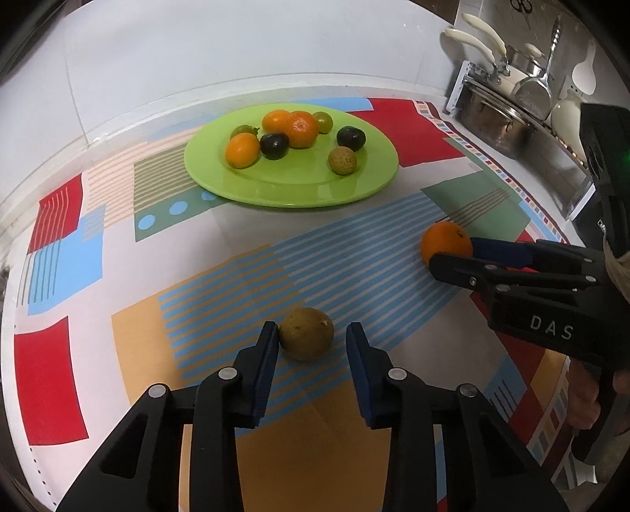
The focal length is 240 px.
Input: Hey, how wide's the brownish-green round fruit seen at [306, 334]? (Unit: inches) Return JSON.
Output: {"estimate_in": 1.1}
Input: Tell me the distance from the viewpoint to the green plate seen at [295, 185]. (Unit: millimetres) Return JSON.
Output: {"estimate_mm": 193}
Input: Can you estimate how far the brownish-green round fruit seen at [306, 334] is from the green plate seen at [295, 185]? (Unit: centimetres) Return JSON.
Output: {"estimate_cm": 13.0}
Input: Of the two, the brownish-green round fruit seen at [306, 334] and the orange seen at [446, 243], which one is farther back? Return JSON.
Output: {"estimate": "orange"}
